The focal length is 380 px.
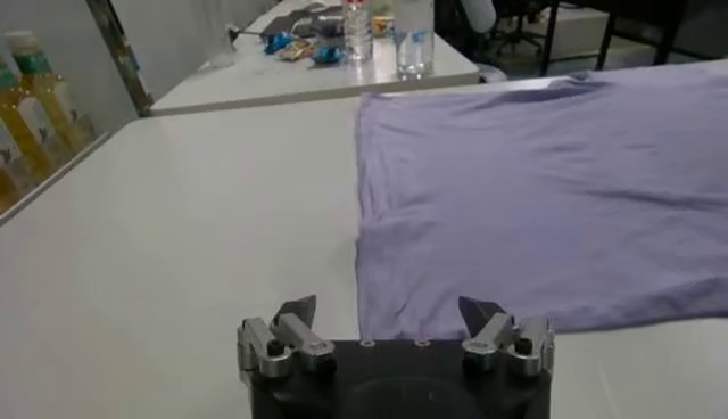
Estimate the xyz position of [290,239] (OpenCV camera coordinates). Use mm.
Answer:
(-64, 21, 326)

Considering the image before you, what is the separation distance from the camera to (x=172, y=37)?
214.3cm

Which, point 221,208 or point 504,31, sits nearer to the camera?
point 221,208

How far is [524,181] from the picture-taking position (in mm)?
366

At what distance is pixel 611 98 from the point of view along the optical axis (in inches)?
20.26

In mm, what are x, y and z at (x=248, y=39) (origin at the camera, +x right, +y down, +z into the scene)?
(-359, -544, 1154)

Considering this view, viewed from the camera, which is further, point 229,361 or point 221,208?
point 221,208

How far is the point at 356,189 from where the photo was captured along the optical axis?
0.382 m

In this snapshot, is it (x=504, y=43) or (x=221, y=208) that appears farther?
(x=504, y=43)

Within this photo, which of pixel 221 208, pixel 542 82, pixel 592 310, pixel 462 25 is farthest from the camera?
pixel 462 25

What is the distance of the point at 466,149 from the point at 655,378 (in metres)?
0.285

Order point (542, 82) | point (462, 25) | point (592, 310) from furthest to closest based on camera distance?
point (462, 25), point (542, 82), point (592, 310)

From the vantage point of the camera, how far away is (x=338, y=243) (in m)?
0.316

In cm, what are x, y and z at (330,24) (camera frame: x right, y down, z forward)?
(-10.2, -57.2, 112.1)

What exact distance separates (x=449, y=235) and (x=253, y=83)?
58.5 centimetres

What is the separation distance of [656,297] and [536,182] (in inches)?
5.82

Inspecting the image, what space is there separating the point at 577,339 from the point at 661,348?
45mm

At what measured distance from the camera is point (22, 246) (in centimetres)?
35.4

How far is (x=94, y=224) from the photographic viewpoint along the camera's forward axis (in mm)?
371

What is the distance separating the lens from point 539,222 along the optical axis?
31.4 cm

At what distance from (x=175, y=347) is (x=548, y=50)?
344.5 cm

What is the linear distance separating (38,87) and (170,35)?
5.971ft

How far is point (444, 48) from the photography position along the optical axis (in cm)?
81.6
